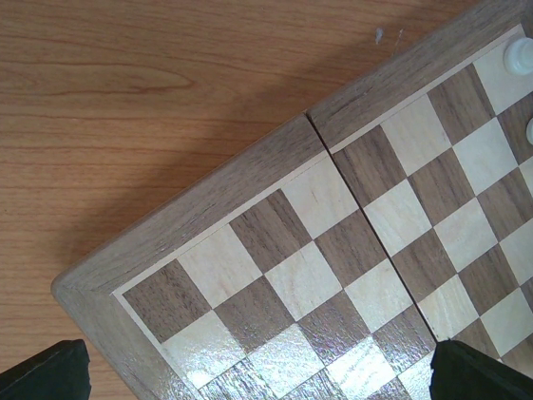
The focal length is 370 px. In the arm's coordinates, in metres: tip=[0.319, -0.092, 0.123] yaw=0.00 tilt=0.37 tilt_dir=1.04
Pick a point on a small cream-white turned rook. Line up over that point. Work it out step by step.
Small cream-white turned rook: pixel (525, 52)
Going straight down, the gripper lands at: (226, 281)
Offset right in the image: about 0.155 m
Offset up in the image: about 0.113 m
Image right, in the arm's axes = (cos(yaw), sin(yaw)) = (cos(0.00), sin(0.00)) = (1.000, 0.000)
Image up, in the arm's axes = (-sin(yaw), cos(yaw)) = (0.000, 1.000)
Move = offset right * image right + offset up * image up = 0.155 * (1.000, 0.000) + 0.113 * (0.000, 1.000) = (0.155, 0.113) m
Goal = tip + move = (0.319, -0.092) + (0.155, 0.113) = (0.474, 0.021) m
Distance to move = sqrt(0.155^2 + 0.113^2) = 0.192 m
Lined up already (within 0.02 m)? 0.192 >= 0.02, so no
